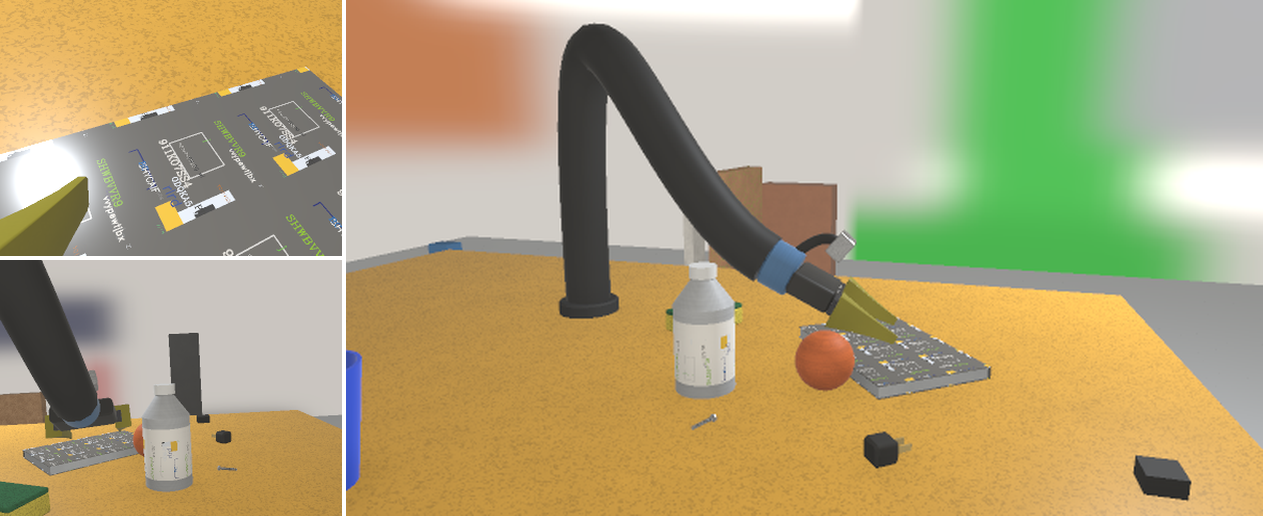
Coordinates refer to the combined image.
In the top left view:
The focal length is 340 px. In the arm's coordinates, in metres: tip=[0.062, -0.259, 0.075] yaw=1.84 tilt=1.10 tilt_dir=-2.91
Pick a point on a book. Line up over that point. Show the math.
Book: at (221, 198)
Where the gripper would land if it went straight down: (225, 233)
Offset right in the image ≈ -0.002 m
Offset up in the image ≈ 0.015 m
Image right, in the arm's axes = (cos(yaw), sin(yaw)) = (cos(1.84), sin(1.84)) = (-0.266, 0.964)
Image up, in the arm's axes = (-sin(yaw), cos(yaw)) = (-0.964, -0.266)
Move = offset right × image right + offset up × image up = -0.002 × (-0.266, 0.964) + 0.015 × (-0.964, -0.266) = (-0.014, -0.006) m
Target = tip + move = (0.062, -0.259) + (-0.014, -0.006) = (0.048, -0.265) m
Length of the move = √((-0.014)² + (-0.006)²) = 0.015 m
Lined up already (within 0.02 m)? 0.015 < 0.02, so yes
